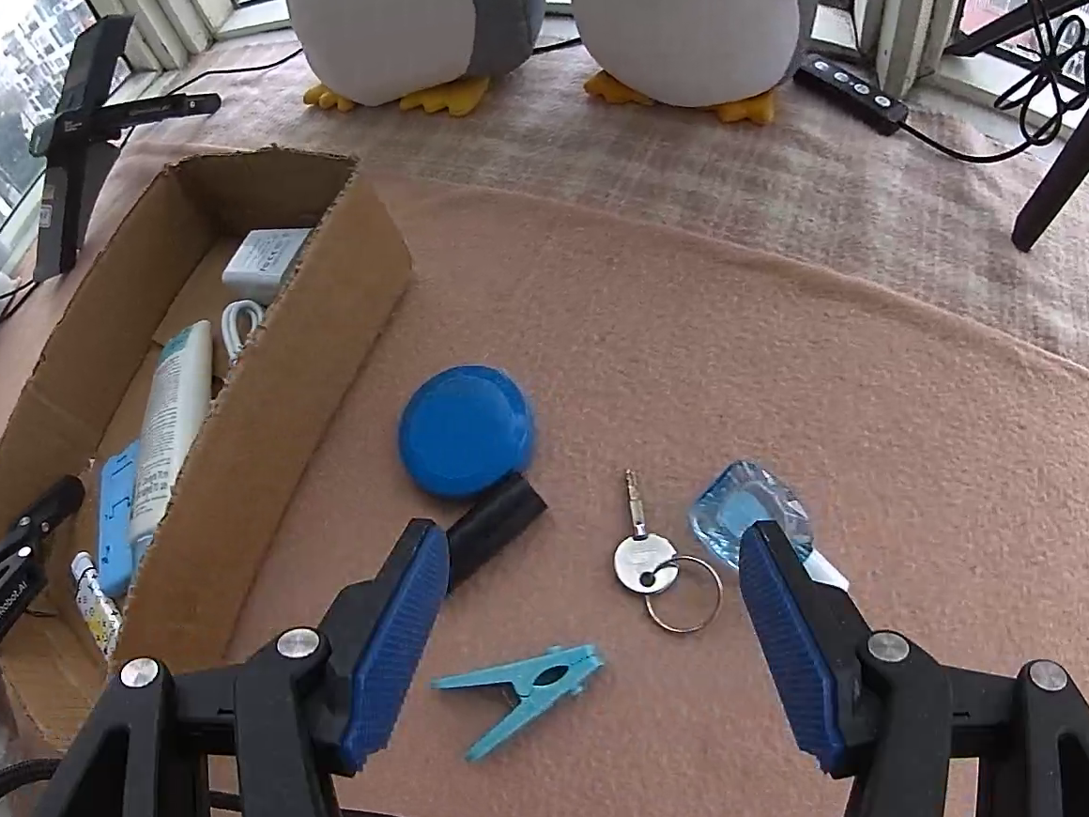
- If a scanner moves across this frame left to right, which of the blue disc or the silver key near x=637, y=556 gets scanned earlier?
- The blue disc.
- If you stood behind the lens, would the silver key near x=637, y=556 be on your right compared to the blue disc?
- Yes.
